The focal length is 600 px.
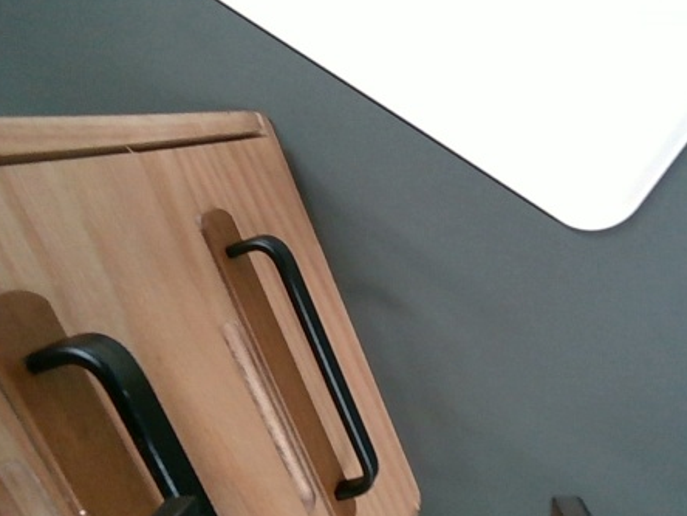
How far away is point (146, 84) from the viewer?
0.481 metres

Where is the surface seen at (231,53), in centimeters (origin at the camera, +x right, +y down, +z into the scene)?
(-7.9, -14.7, 45.2)

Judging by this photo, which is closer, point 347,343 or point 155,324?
point 155,324

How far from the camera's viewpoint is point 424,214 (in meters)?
0.436

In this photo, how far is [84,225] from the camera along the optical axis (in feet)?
0.835

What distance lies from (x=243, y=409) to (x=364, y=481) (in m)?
0.094

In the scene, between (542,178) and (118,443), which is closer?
(118,443)

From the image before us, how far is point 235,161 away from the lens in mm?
387

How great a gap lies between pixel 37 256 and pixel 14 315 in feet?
0.094

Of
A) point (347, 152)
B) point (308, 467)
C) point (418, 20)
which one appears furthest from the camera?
point (347, 152)

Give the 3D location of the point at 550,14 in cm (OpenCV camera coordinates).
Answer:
(13.0, -15.2, 37.3)

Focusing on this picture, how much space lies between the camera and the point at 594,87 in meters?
0.373

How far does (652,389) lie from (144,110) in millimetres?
439

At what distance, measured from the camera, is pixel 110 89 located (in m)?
0.492

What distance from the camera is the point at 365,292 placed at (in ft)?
1.531

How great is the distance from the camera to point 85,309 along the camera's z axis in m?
0.240

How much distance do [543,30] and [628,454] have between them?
1.032ft

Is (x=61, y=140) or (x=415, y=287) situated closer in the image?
(x=61, y=140)

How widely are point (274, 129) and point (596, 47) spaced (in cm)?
23.0

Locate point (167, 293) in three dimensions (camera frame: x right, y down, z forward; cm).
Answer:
(-8.1, 1.7, 28.7)

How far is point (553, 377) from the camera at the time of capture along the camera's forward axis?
434 mm

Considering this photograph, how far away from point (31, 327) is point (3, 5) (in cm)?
39.6

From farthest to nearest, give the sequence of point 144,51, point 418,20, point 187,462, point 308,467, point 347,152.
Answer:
point 144,51 > point 347,152 > point 418,20 > point 308,467 > point 187,462
